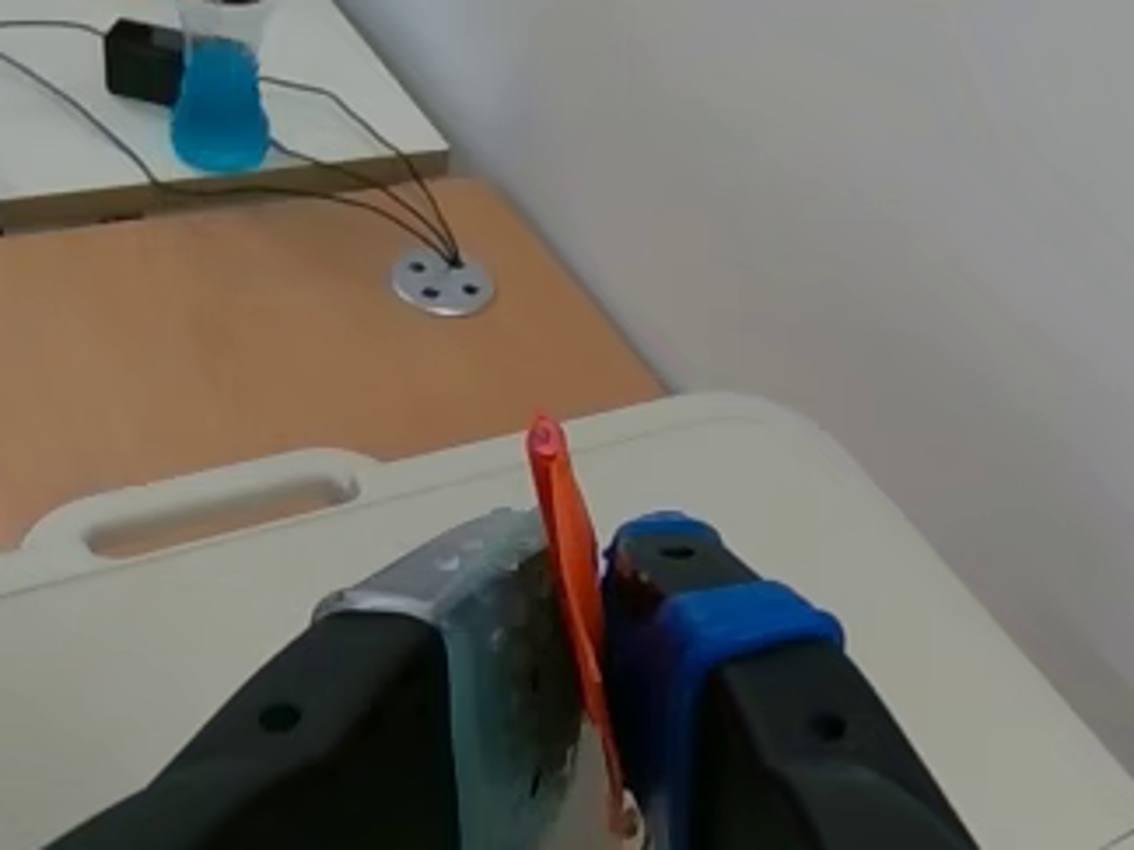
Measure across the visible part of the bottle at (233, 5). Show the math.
True span ≈ 5.9 cm
Edges: (180, 5), (271, 5)
Span in pixels = 271 − 180 = 91 px
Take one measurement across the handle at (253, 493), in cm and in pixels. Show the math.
True span ≈ 13.0 cm
Edges: (25, 545), (380, 465)
Span in pixels = √((380 − 25)² + (545 − 465)²) = 364 px
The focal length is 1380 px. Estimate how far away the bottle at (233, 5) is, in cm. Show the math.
Depth = focal length × true span ÷ span in pixels = 1380 × 5.9 ÷ 91 = 89.5 cm
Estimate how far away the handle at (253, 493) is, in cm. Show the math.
Depth = focal length × true span ÷ span in pixels = 1380 × 13.0 ÷ 364 = 49.3 cm
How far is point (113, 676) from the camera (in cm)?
44.8
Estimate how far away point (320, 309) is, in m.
0.917
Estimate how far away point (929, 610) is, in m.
0.573
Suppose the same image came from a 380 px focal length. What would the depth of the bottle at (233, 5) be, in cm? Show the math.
Depth = focal length × true span ÷ span in pixels = 380 × 5.9 ÷ 91 = 24.6 cm
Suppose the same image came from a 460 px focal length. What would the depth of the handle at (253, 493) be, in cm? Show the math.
Depth = focal length × true span ÷ span in pixels = 460 × 13.0 ÷ 364 = 16.4 cm
